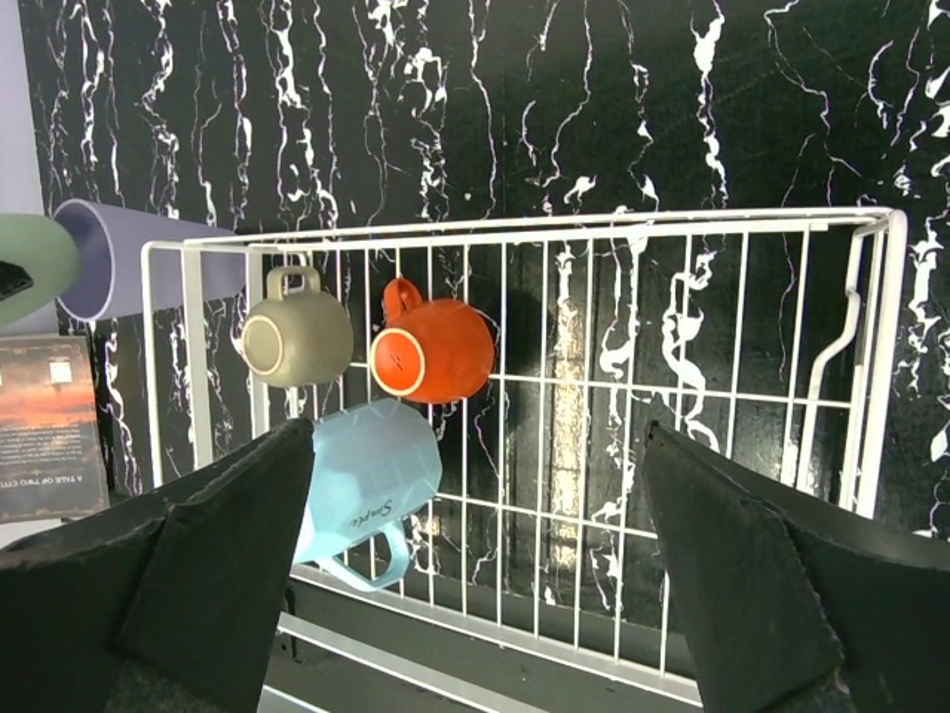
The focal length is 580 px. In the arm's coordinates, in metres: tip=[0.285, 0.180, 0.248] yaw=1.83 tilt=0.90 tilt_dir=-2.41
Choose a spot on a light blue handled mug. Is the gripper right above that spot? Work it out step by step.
Light blue handled mug: at (377, 467)
Spot straight below the gripper: (668, 360)
Error right in the image: about -0.137 m
Error up in the image: about -0.058 m
Image right, in the arm's axes = (cos(yaw), sin(yaw)) = (cos(1.83), sin(1.83)) = (-0.256, 0.967)
Image up, in the arm's axes = (-sin(yaw), cos(yaw)) = (-0.967, -0.256)
Move = error right * image right + error up * image up = -0.137 * (-0.256, 0.967) + (-0.058) * (-0.967, -0.256) = (0.091, -0.118) m
New position = tip + move = (0.285, 0.180) + (0.091, -0.118) = (0.376, 0.062) m
Distance to move = sqrt(0.091^2 + (-0.118)^2) = 0.149 m
Lined up (within 0.02 m)? 0.149 >= 0.02, so no
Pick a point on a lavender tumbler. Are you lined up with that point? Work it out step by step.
Lavender tumbler: at (110, 233)
Spot straight below the gripper: (668, 360)
Error right in the image: about -0.344 m
Error up in the image: about 0.084 m
Image right, in the arm's axes = (cos(yaw), sin(yaw)) = (cos(1.83), sin(1.83)) = (-0.256, 0.967)
Image up, in the arm's axes = (-sin(yaw), cos(yaw)) = (-0.967, -0.256)
Move = error right * image right + error up * image up = -0.344 * (-0.256, 0.967) + 0.084 * (-0.967, -0.256) = (0.007, -0.354) m
New position = tip + move = (0.285, 0.180) + (0.007, -0.354) = (0.292, -0.174) m
Distance to move = sqrt(0.007^2 + (-0.354)^2) = 0.354 m
Lined up (within 0.02 m)? 0.354 >= 0.02, so no
